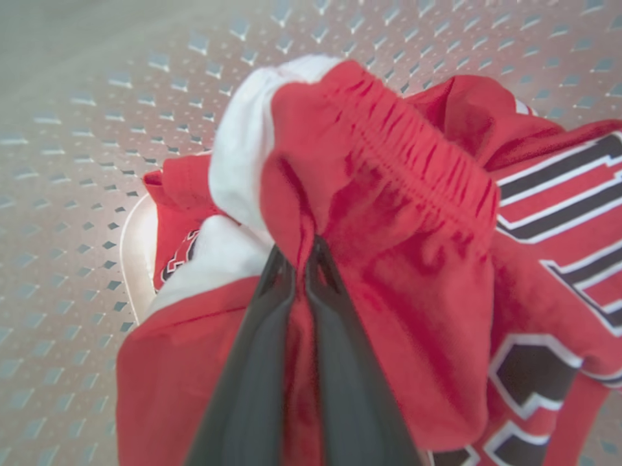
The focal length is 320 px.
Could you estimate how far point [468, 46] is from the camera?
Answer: About 13.1 centimeters from the camera.
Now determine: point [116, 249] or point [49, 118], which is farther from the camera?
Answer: Point [116, 249] is deeper.
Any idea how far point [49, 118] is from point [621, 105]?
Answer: approx 20.5 centimeters
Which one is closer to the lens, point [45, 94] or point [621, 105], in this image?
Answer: Point [45, 94] is in front.
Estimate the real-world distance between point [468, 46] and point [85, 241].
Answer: Somewhere around 19.6 centimeters.
